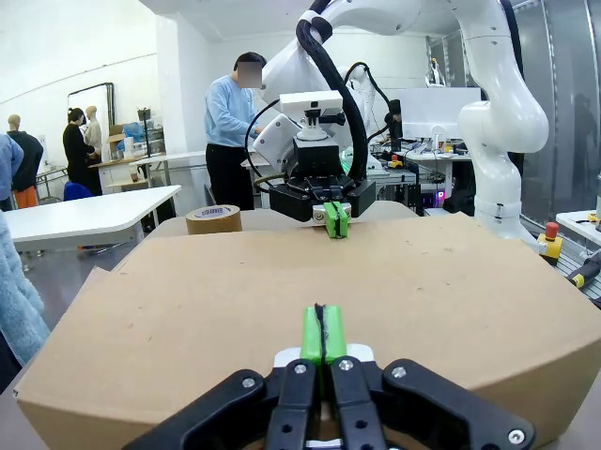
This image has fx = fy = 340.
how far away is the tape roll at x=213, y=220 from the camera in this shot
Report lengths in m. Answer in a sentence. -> The photo places the tape roll at x=213, y=220 at a depth of 0.61 metres.
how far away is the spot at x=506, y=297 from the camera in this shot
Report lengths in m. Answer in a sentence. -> The photo places the spot at x=506, y=297 at a depth of 0.17 metres.
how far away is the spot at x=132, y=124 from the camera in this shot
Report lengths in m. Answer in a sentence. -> The photo places the spot at x=132, y=124 at a depth of 4.78 metres.
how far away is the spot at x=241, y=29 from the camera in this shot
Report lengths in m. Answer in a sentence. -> The photo places the spot at x=241, y=29 at a depth of 4.03 metres.
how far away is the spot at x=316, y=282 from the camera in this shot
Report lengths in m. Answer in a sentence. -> The photo places the spot at x=316, y=282 at a depth of 0.23 metres.
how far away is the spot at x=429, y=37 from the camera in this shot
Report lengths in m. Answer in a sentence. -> The photo places the spot at x=429, y=37 at a depth of 4.44 metres.
